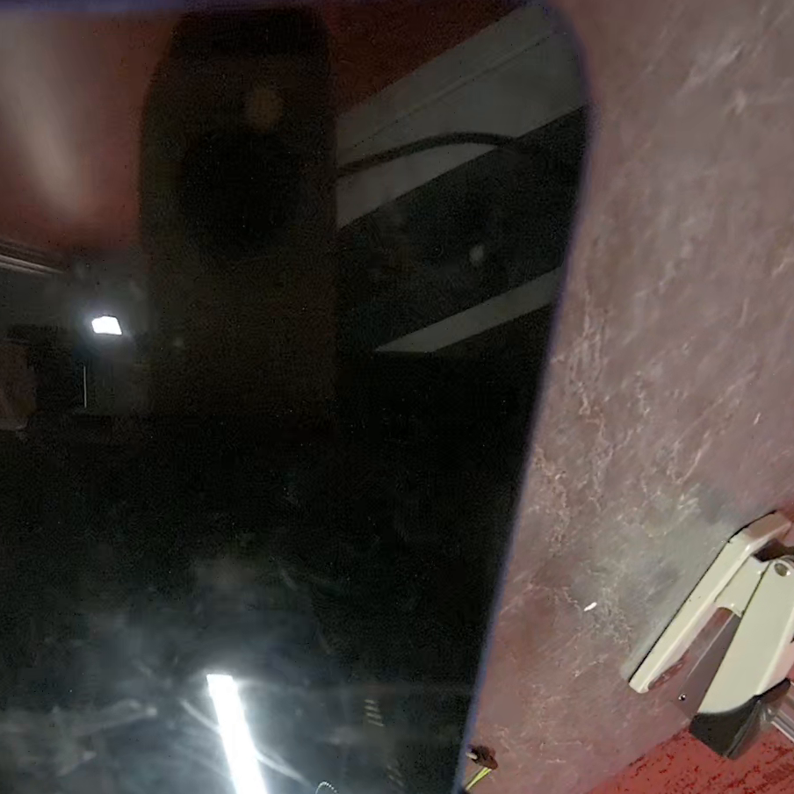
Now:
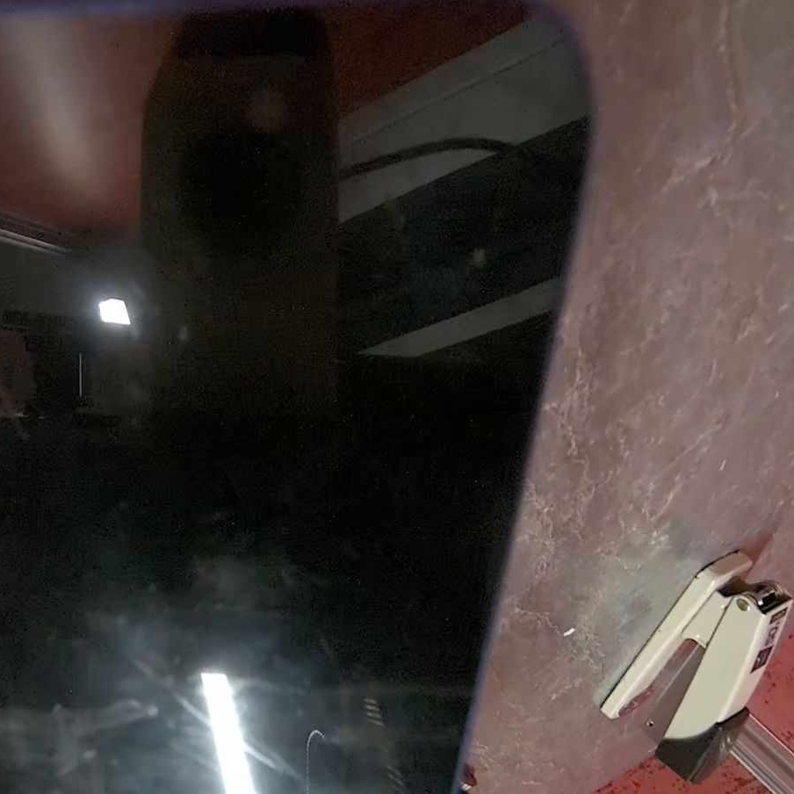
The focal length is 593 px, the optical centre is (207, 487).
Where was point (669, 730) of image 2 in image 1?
[703, 703]
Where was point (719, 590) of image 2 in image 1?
[755, 555]
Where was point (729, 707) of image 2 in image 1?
[769, 678]
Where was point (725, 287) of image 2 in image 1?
[756, 212]
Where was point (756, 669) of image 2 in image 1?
out of view
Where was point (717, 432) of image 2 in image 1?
[750, 382]
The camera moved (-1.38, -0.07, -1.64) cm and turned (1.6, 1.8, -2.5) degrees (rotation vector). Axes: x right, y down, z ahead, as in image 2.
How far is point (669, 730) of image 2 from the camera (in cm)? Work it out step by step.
Match in image 1: (703, 703)
Lens distortion: small, but non-square pixels can throw off triangulation
Estimated depth ~ 38.1 cm
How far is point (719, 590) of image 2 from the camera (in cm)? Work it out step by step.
Match in image 1: (755, 555)
Lens distortion: small
With the camera's turn undone = (755, 555) rotated by (-1.6, -1.8, 2.5) degrees = (720, 593)
Disparity in y = 593 - 590 = 3 px, too small to triangulate
Estimated depth ~ 32.8 cm
